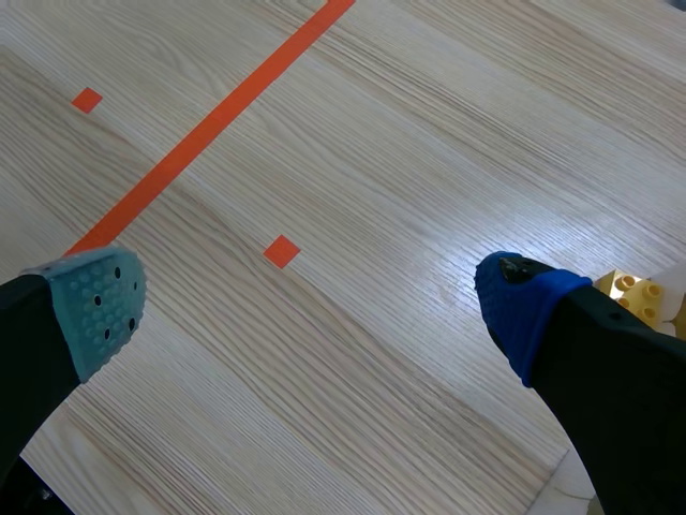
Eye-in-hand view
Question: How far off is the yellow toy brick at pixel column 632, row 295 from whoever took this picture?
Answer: 27.8 cm

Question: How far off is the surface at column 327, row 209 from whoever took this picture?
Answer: 31.8 cm

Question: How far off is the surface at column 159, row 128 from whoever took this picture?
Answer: 33.9 cm

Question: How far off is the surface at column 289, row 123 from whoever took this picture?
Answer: 34.0 cm

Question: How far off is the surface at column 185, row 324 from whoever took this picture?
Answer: 29.3 cm

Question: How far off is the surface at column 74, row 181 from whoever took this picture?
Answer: 32.5 cm

